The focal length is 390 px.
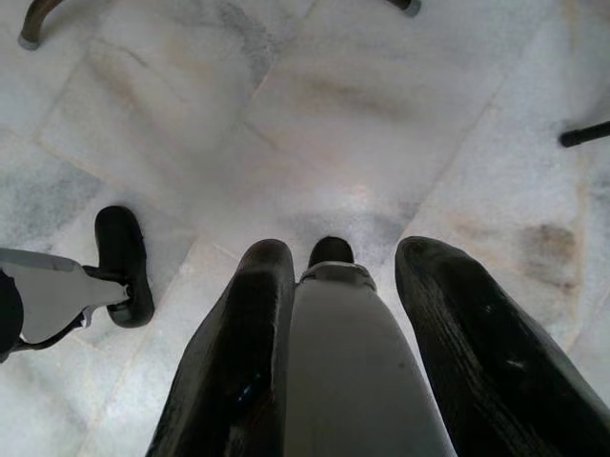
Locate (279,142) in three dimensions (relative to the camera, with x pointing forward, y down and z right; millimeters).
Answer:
(605, -129, -42)

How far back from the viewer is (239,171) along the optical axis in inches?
23.94

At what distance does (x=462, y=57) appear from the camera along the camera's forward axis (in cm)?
59.6

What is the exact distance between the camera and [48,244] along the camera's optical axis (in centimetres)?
61.7

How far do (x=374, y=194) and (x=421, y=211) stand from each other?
0.08m

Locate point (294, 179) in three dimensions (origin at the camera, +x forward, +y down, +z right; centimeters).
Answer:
(60.5, -7.0, -1.8)

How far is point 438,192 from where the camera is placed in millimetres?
599

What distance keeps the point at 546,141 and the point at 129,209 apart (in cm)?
67.3

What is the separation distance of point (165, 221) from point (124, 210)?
6.5 centimetres

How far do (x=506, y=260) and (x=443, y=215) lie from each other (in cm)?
12.3

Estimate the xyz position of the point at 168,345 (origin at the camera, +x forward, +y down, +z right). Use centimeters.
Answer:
(61.7, 19.8, -22.5)

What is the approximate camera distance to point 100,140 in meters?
0.61

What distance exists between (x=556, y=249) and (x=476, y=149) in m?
0.20

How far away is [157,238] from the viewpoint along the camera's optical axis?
61.4 centimetres

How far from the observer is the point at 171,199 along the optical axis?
0.61 metres

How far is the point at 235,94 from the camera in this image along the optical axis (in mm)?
606

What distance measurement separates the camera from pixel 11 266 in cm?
32.2

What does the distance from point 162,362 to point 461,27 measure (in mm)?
719
